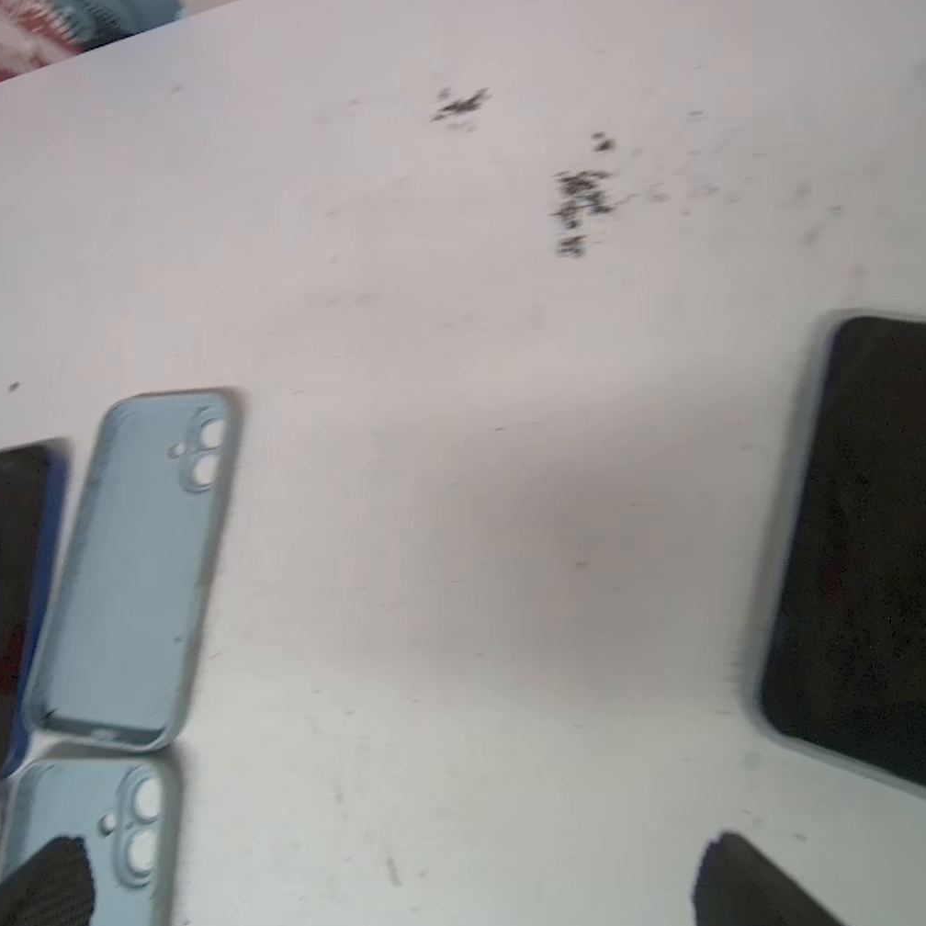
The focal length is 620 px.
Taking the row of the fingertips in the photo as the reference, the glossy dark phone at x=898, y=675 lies above it.
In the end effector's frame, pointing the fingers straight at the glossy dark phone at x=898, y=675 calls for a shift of 156 mm to the right and 40 mm down.
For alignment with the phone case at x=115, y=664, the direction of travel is left.
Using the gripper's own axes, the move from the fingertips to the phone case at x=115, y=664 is 122 mm to the left, 92 mm down and 155 mm forward.
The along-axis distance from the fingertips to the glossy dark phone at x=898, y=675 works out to 85 mm.
